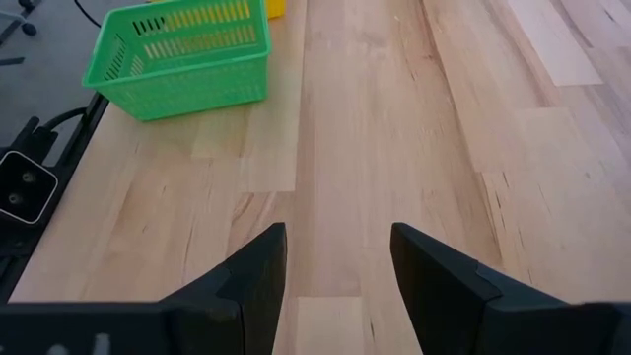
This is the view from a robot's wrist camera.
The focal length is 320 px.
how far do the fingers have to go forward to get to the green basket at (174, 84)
Still 17.6 centimetres.
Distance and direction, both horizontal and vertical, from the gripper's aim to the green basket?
12.5 centimetres to the left and 3.7 centimetres up.
